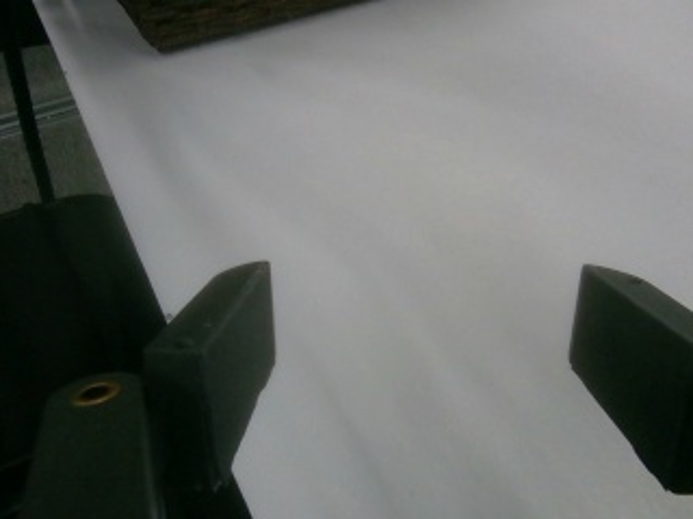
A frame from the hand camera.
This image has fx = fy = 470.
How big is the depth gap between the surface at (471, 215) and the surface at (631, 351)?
17.2 centimetres
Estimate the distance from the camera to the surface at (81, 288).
31.6 centimetres
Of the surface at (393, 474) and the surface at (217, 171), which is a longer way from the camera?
The surface at (217, 171)
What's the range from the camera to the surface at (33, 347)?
28.6 centimetres
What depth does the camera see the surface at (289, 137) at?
28.4 centimetres
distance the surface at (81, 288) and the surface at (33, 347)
4.5 centimetres
